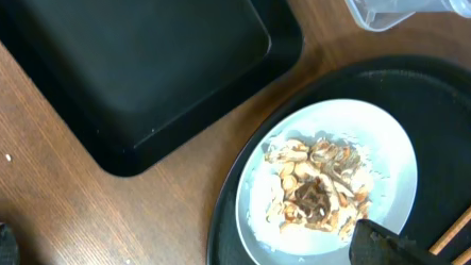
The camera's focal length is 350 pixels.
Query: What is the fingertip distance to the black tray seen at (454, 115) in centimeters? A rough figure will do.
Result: 38
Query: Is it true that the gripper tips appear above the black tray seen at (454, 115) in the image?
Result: no
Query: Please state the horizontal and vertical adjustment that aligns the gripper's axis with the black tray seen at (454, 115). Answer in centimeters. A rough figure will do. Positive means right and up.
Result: 28, -8
